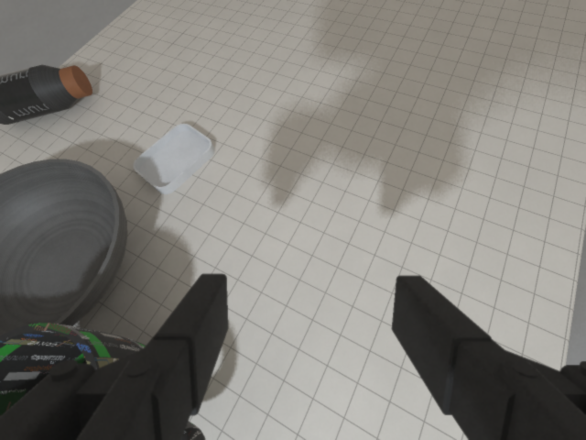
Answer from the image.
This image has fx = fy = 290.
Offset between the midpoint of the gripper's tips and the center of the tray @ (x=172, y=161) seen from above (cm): 19.9
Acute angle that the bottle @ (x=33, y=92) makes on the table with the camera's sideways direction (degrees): 15
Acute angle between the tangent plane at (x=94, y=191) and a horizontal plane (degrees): 55
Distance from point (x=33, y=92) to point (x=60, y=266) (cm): 18.7
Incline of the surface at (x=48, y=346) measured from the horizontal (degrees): 87
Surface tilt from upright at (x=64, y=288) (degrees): 90
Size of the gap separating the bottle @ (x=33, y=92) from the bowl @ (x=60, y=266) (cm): 10.9
